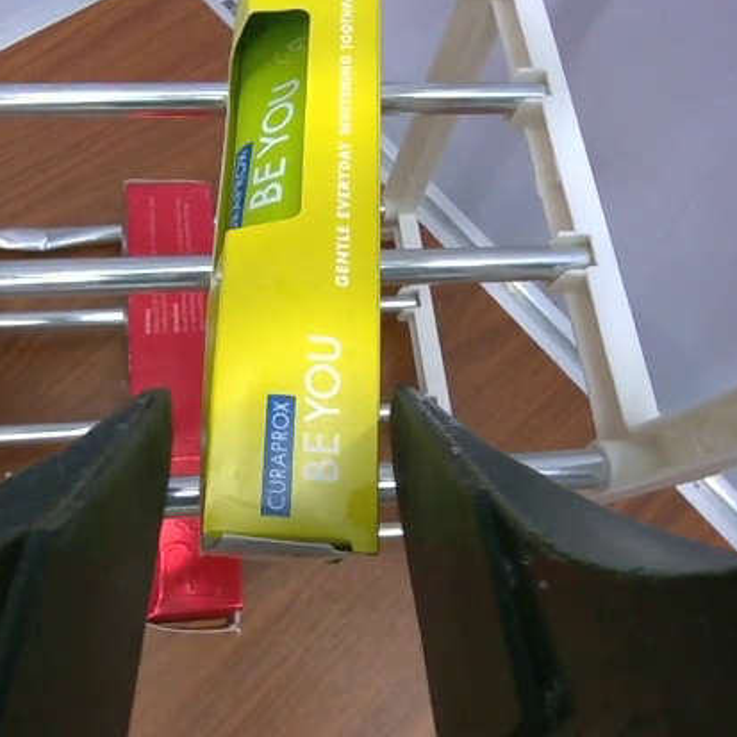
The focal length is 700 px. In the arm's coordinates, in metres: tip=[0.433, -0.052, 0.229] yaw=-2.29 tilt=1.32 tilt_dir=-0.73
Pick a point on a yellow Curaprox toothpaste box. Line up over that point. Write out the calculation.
Yellow Curaprox toothpaste box: pixel (293, 304)
Spot straight below the gripper: (279, 404)
Gap right in the image ≈ 0.002 m
Gap up in the image ≈ 0.015 m
Image right, in the arm's axes = (cos(yaw), sin(yaw)) = (cos(-2.29), sin(-2.29)) = (-0.659, -0.752)
Image up, in the arm's axes = (-sin(yaw), cos(yaw)) = (0.752, -0.659)
Move = gap right × image right + gap up × image up = 0.002 × (-0.659, -0.752) + 0.015 × (0.752, -0.659) = (0.010, -0.011) m
Target = tip + move = (0.433, -0.052) + (0.010, -0.011) = (0.443, -0.063) m
Distance to move = √(0.010² + (-0.011)²) = 0.015 m
Lined up to begin with (within 0.02 m)? 0.015 < 0.02, so yes
